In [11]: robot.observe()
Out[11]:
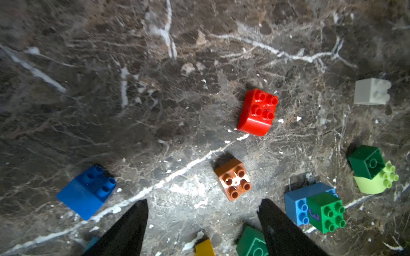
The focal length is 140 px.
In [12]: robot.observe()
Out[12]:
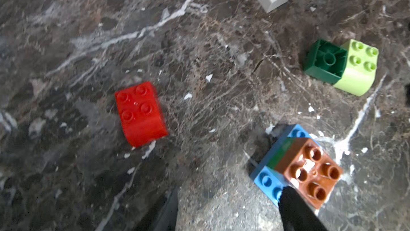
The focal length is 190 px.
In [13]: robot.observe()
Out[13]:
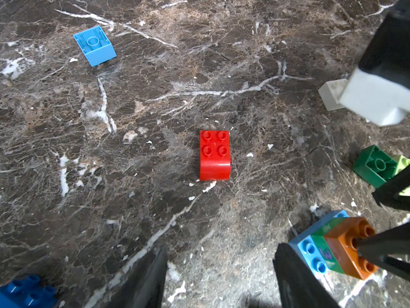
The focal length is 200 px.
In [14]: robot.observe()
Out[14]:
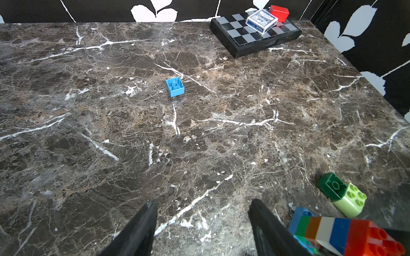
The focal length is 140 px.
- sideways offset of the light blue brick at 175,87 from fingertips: Left 5.7 centimetres.
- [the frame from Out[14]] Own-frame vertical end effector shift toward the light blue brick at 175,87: Up.
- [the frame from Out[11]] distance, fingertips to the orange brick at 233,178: 7.7 centimetres.
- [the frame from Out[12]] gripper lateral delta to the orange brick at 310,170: Right 5.7 centimetres.
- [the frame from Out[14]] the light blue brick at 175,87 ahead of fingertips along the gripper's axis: 24.9 centimetres.
